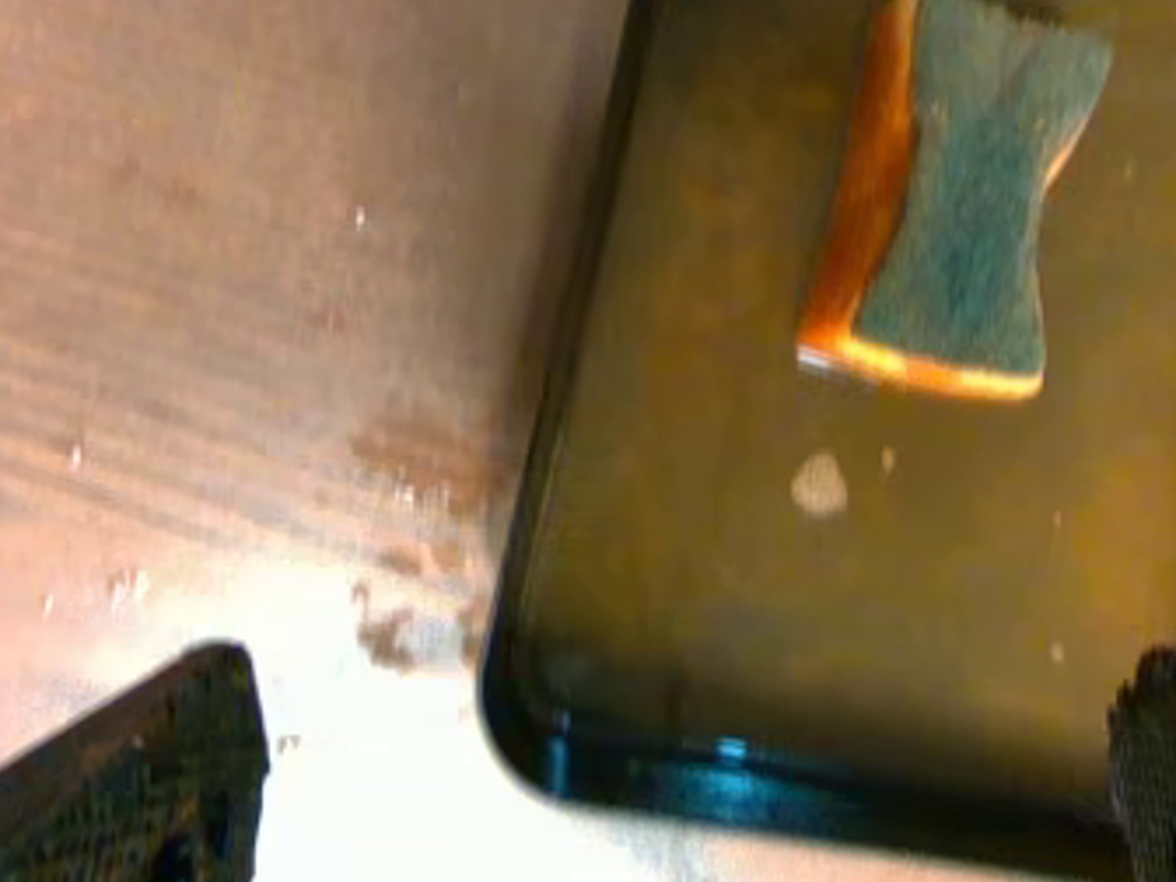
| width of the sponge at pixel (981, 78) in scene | 5 cm |
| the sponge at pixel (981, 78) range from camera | 27 cm |
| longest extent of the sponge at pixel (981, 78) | 9 cm |
